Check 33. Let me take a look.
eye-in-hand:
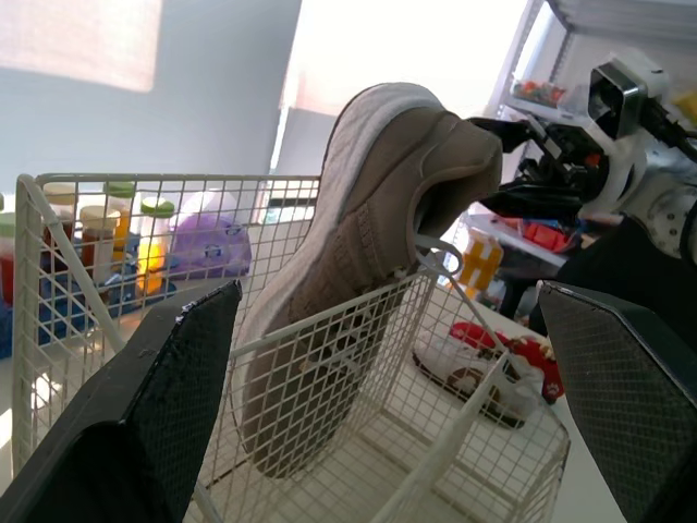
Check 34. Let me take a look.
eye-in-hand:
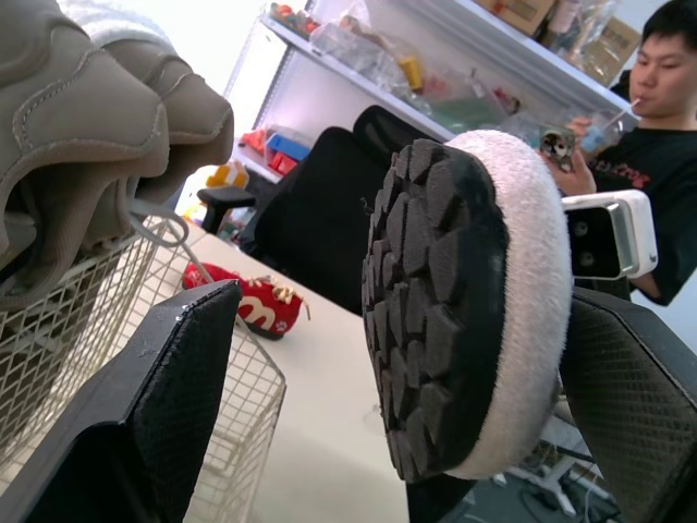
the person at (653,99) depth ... 103 centimeters
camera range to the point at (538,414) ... 7 centimeters
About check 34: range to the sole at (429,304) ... 8 centimeters
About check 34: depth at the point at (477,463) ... 8 centimeters
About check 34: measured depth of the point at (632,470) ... 7 centimeters
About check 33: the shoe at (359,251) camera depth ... 25 centimeters
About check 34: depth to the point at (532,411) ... 7 centimeters
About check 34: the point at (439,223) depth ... 8 centimeters
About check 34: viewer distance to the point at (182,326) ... 7 centimeters
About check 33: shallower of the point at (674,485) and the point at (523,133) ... the point at (674,485)
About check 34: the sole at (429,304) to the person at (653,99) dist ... 126 centimeters
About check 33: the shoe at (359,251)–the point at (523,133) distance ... 16 centimeters
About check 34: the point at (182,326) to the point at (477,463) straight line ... 6 centimeters
